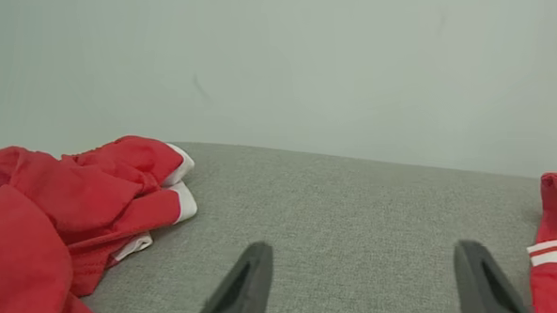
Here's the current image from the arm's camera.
In the comparison between the surface at x=461, y=33 and the smaller garment located at x=9, y=260, the closer to the camera is the smaller garment located at x=9, y=260.
Of the surface at x=443, y=259 and the surface at x=290, y=54, the one farther from the camera is the surface at x=290, y=54.
The picture puts the surface at x=280, y=159 at a depth of 0.445m.
Along the camera's viewing axis, the surface at x=208, y=42 is 0.627m out.
In terms of distance to the camera, between the surface at x=444, y=273 and the surface at x=421, y=42 the larger belongs to the surface at x=421, y=42.
The real-world distance between the smaller garment located at x=9, y=260 and the surface at x=280, y=159 is approximately 0.253m.
Taking depth into account, the surface at x=208, y=42 and the surface at x=290, y=54 are 0.107m apart.
